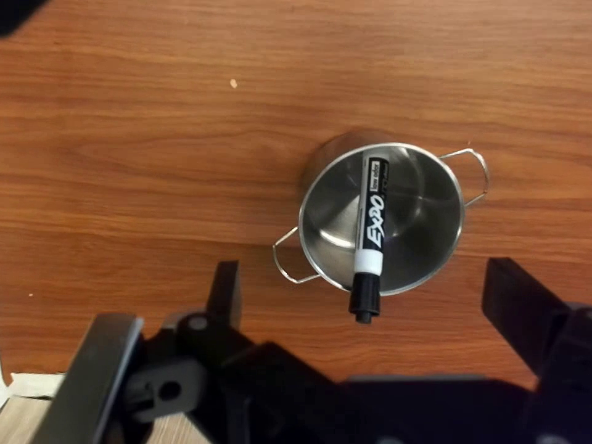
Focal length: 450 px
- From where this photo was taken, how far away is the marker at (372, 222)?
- The z-distance from the camera to the marker at (372, 222) is 28.2 cm.
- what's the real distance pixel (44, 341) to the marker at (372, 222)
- The distance of pixel (44, 341) from the marker at (372, 222) is about 29.0 cm.
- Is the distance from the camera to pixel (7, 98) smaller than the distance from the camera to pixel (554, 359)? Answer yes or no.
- no
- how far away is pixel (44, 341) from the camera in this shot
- Looking through the camera, pixel (44, 341) is about 37.3 cm away.
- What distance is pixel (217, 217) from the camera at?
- From the viewpoint of this photo, pixel (217, 217) is 33.9 cm away.
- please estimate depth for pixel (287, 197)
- The distance from the camera to pixel (287, 197) is 33.5 cm.
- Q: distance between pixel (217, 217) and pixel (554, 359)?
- The 3D distance between pixel (217, 217) and pixel (554, 359) comes to 27.0 cm.
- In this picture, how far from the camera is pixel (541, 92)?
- The photo places pixel (541, 92) at a depth of 31.2 cm.
